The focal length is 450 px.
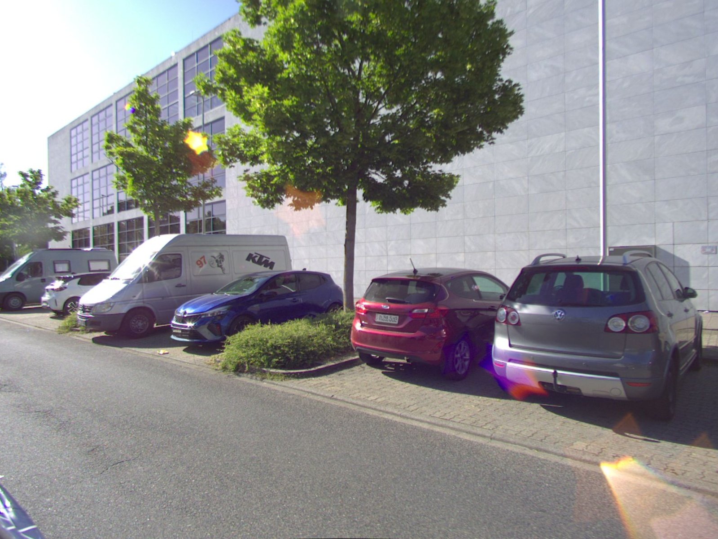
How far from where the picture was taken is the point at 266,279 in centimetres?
916

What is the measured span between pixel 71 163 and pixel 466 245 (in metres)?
41.7

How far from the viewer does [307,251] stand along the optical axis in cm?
2135

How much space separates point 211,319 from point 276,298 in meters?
1.45

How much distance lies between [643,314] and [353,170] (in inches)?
184

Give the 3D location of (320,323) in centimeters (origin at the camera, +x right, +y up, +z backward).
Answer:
(-69, -94, -798)

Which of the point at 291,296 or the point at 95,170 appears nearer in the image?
the point at 291,296

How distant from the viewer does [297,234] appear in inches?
863

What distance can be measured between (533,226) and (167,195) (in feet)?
37.8

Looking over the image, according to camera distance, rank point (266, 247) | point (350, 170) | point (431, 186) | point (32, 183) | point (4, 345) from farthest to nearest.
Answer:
point (32, 183), point (266, 247), point (4, 345), point (431, 186), point (350, 170)

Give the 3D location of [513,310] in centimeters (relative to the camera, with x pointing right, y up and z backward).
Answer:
(172, -45, -504)

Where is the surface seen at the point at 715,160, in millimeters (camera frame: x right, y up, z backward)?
(9204, 2728, -11828)

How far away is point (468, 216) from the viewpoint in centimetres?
1616

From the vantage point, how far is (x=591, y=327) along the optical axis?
14.2ft

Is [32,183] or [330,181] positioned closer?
[330,181]

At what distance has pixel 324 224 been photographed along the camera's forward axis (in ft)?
68.0

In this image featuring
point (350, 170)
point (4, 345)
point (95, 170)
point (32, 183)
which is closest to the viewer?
point (350, 170)

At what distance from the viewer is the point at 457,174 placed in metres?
9.57

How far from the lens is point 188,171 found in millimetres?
13207

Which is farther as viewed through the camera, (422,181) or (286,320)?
(422,181)

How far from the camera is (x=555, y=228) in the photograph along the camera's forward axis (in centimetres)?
1433

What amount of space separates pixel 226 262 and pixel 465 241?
866cm

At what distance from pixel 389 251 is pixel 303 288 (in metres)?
9.01
